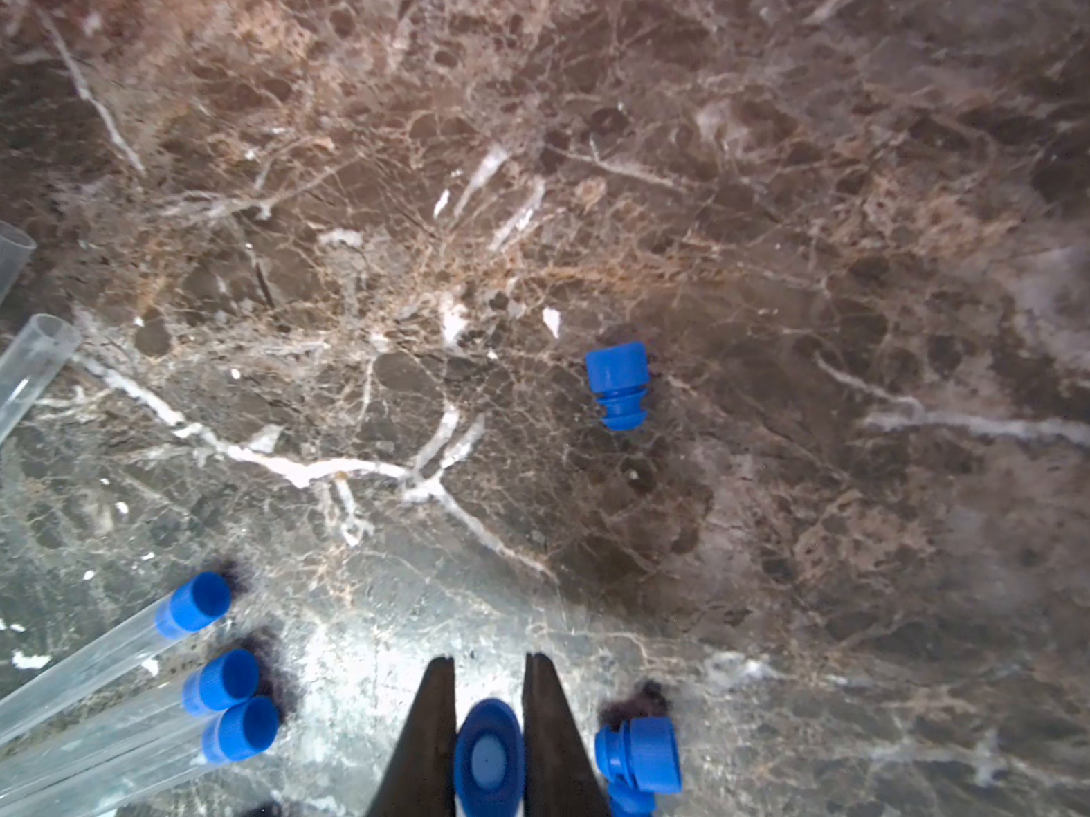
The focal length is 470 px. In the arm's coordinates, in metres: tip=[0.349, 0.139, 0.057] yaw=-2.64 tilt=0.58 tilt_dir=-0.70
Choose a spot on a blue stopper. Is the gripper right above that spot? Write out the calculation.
Blue stopper: pixel (489, 756)
Where the gripper would land: (484, 678)
Gap right in the image: about 0.005 m
Gap up in the image: about -0.003 m
Image right, in the arm's axes = (cos(yaw), sin(yaw)) = (cos(-2.64), sin(-2.64)) = (-0.877, -0.481)
Image up, in the arm's axes = (-sin(yaw), cos(yaw)) = (0.481, -0.877)
Move = gap right * image right + gap up * image up = 0.005 * (-0.877, -0.481) + (-0.003) * (0.481, -0.877) = (-0.006, 0.000) m
Target = tip + move = (0.349, 0.139) + (-0.006, 0.000) = (0.343, 0.139) m
Length of the move = sqrt((-0.006)^2 + 0.000^2) = 0.006 m
Lined up (within 0.02 m)? 0.006 < 0.02, so yes
